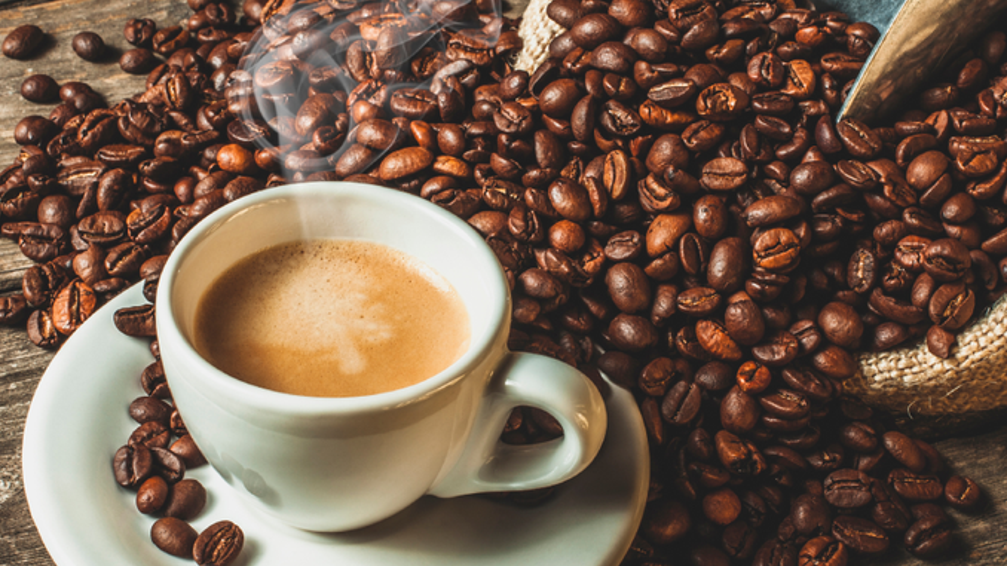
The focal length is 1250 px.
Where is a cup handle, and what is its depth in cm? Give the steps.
Pixel: (528, 459)
Edge pixels: (440, 496), (590, 379)
Apparent size = sqrt((590 - 440)^2 + (496 - 379)^2) = 190 px
True size ≈ 3.8 cm
Distance from the camera = focal length * true size / apparent size = 1250 * 3.8 / 190 = 25.0 cm
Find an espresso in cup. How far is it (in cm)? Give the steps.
Pixel: (330, 320)
Edge pixels: (196, 317), (467, 320)
Apparent size = sqrt((467 - 196)^2 + (320 - 317)^2) = 271 px
True size ≈ 5.6 cm
Distance from the camera = focal length * true size / apparent size = 1250 * 5.6 / 271 = 25.8 cm
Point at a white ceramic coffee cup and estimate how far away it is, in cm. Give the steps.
Pixel: (375, 428)
Edge pixels: (159, 297), (593, 456)
Apparent size = sqrt((593 - 159)^2 + (456 - 297)^2) = 462 px
True size ≈ 9.0 cm
Distance from the camera = focal length * true size / apparent size = 1250 * 9.0 / 462 = 24.4 cm
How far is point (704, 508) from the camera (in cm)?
30.0
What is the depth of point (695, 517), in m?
0.303
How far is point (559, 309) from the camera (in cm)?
32.1
